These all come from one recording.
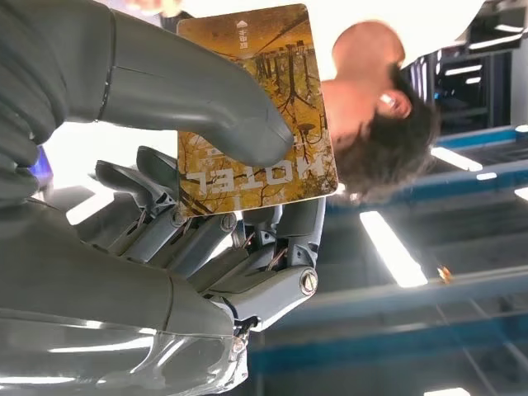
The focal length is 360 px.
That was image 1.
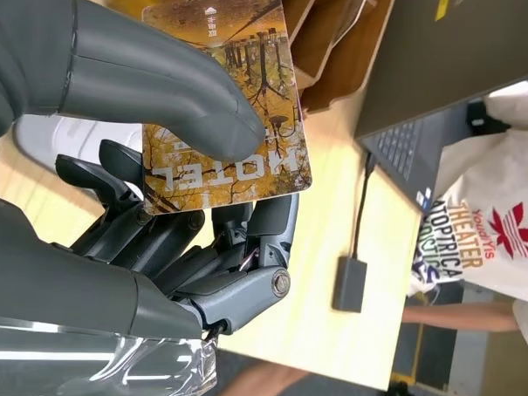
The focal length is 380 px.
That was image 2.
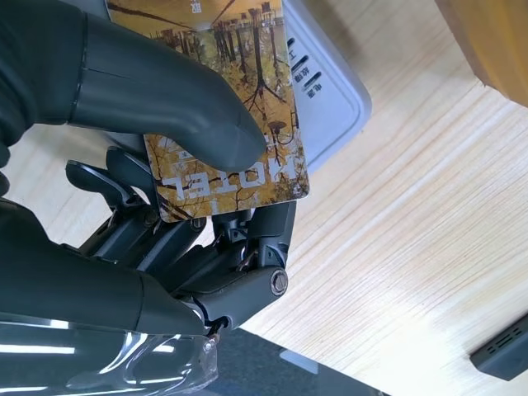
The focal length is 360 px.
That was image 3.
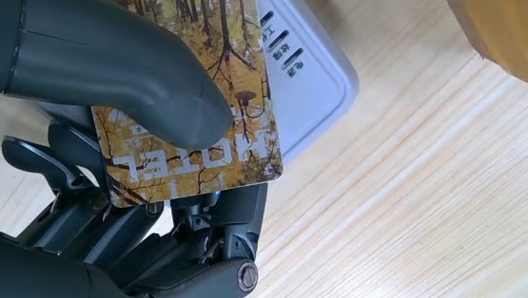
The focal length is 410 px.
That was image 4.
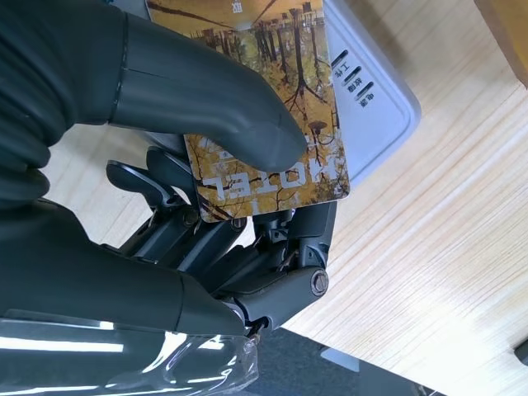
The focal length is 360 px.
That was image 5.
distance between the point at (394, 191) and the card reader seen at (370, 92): 0.3 feet
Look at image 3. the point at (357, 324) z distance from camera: 0.9 feet
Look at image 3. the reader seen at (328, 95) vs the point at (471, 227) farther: The point at (471, 227)
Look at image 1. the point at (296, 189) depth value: 0.4 feet
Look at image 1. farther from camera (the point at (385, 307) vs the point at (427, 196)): The point at (427, 196)
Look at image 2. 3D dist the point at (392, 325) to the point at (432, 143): 1.0 feet
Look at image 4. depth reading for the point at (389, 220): 0.8 feet
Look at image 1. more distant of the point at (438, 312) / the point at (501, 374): The point at (438, 312)
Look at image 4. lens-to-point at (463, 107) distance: 0.7 feet
